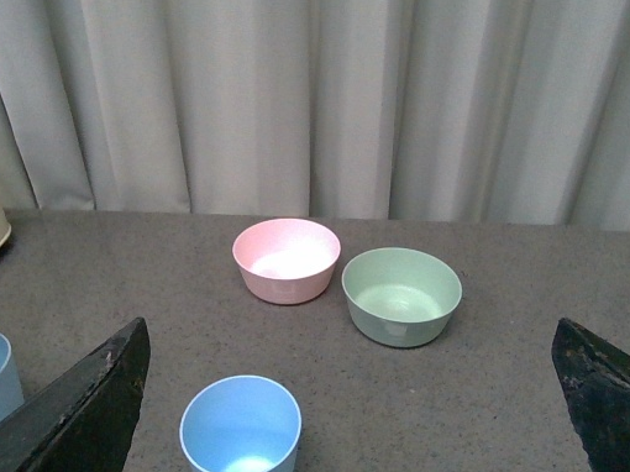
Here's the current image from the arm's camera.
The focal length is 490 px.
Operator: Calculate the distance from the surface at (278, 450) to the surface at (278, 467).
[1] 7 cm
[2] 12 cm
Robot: 1
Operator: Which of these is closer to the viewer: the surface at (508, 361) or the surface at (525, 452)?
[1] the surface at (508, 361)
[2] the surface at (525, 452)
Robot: 2
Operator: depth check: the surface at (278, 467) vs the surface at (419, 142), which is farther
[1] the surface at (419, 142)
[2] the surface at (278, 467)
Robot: 1
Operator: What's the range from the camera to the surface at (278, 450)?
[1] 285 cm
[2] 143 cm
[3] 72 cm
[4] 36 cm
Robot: 4
